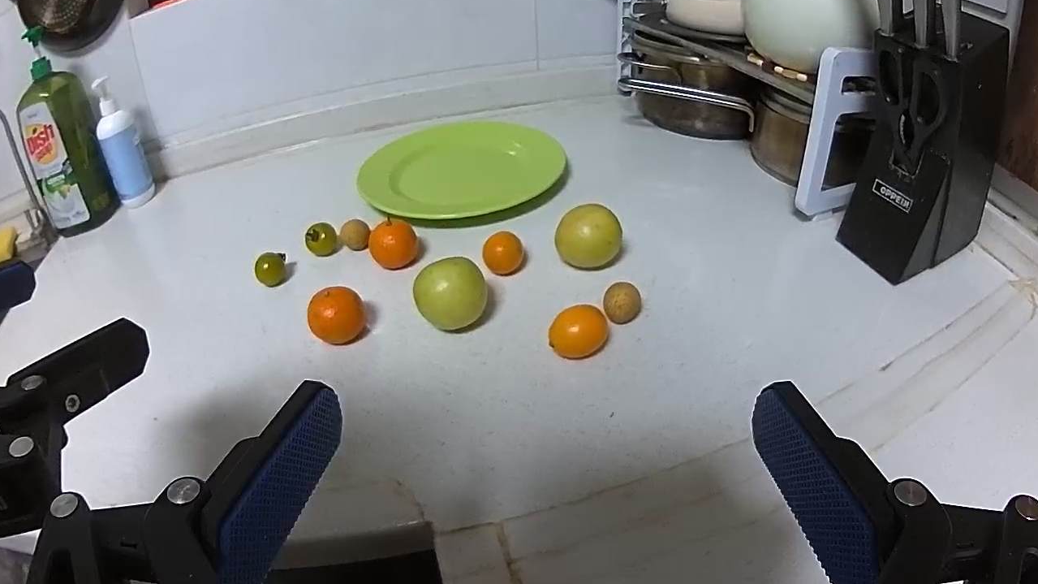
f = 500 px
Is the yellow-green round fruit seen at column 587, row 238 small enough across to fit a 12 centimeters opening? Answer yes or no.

Yes

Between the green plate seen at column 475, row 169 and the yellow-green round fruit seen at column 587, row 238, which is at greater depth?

It would be the green plate.

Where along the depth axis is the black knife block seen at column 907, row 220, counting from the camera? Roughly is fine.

Its depth is about 33 centimeters.

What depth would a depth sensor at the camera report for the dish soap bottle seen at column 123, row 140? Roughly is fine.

About 47 centimeters from the camera.

